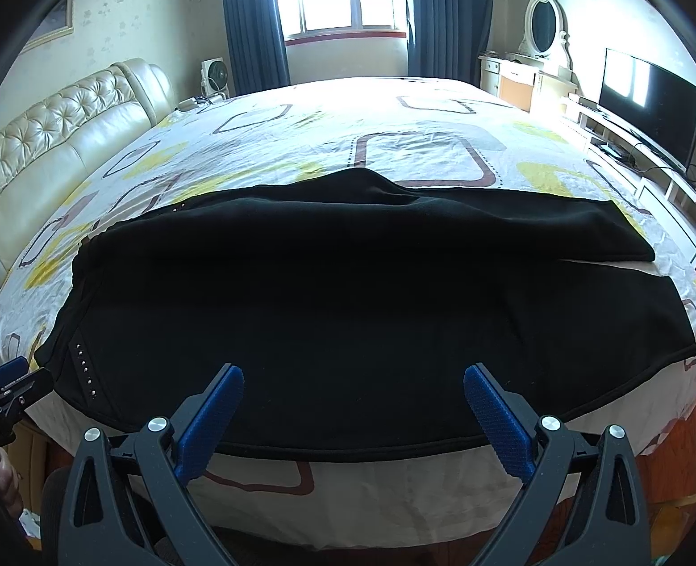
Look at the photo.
**is the camera less than 41 centimeters away from the pants seen at (351,294)
(A) No
(B) Yes**
B

**Tell me the distance from the viewpoint to the point at (267,299).
(A) 33 centimeters
(B) 21 centimeters**
B

**Determine whether the point at (227,386) or the point at (375,415) is closer to the camera.
(A) the point at (375,415)
(B) the point at (227,386)**
B

**How much further away from here is the point at (577,207) than the point at (492,256)?
(A) 3 centimeters
(B) 5 centimeters
(C) 1 centimeter**
B

**Checking: how far is the point at (398,452) from my camera right now?
(A) 6 centimeters
(B) 27 centimeters
(C) 3 centimeters
(D) 13 centimeters**
D

**What's the distance to the point at (382,482) from the camera position?
(A) 3 centimeters
(B) 14 centimeters
(C) 7 centimeters**
B

**If I drew a straight line from the point at (382,482) to the pants seen at (351,294), how long would it be?
(A) 8 centimeters
(B) 14 centimeters**
B

**Any idea how far the point at (375,415) is from the point at (577,207)?
(A) 26 centimeters
(B) 57 centimeters
(C) 38 centimeters**
C

